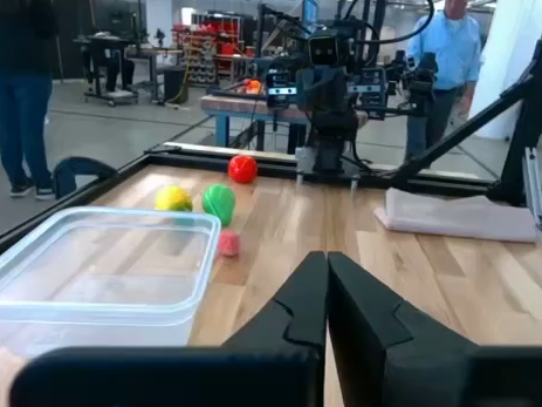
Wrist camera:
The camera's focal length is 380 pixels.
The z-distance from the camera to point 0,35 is 225.1 centimeters.
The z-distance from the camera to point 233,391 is 3.6 centimeters.
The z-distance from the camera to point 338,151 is 74.3 centimeters.
